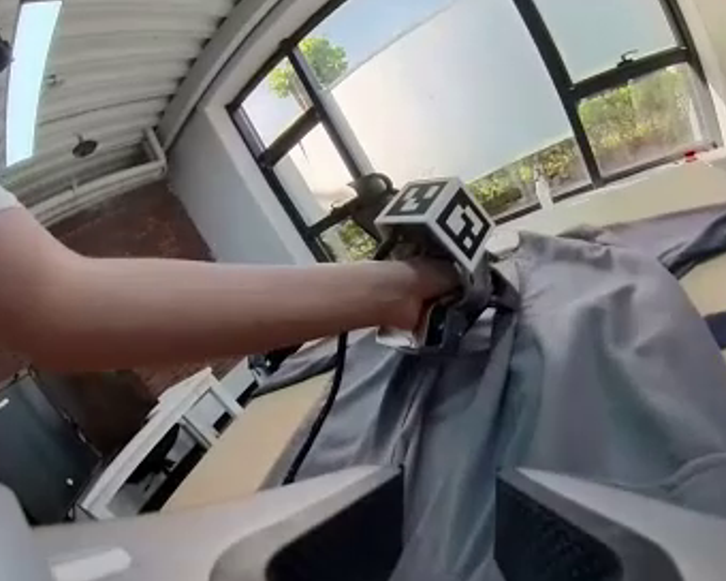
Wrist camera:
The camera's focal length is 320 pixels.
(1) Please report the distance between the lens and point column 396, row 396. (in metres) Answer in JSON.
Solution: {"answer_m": 0.34}
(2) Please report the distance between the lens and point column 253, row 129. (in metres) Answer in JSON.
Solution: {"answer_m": 3.00}
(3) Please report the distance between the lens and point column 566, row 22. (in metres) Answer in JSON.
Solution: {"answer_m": 1.42}
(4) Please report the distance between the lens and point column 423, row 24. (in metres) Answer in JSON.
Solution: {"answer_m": 1.89}
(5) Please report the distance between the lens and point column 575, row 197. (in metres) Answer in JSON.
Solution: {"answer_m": 1.83}
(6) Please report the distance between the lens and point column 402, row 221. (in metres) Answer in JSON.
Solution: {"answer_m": 0.28}
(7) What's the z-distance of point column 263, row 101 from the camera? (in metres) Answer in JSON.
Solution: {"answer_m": 2.81}
